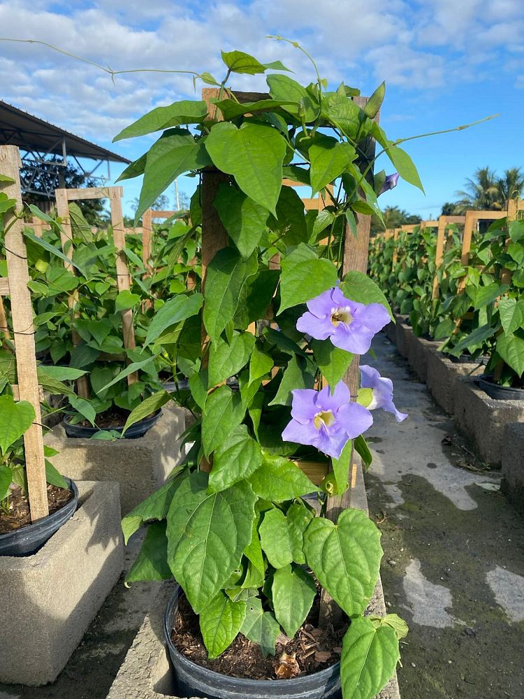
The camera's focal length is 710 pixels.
Q1. How long is the black plastic pot @ (128, 434), as best you can tell? Round it. Write numbers in words.
A1. Twenty-five centimetres

Q2. Is the wooden slat @ (121, 269) nearer to the camera than the black nursery pot rim @ (236, 681), or the other way round?
A2. The black nursery pot rim

Q3. 1.4 centimetres: is the wooden slat @ (121, 269) wider than that?
A3. Yes

Q4. Tell me the width of the wooden trellis @ (119, 260) in the real world. Round it. Write numbers in words.
A4. Seventeen centimetres

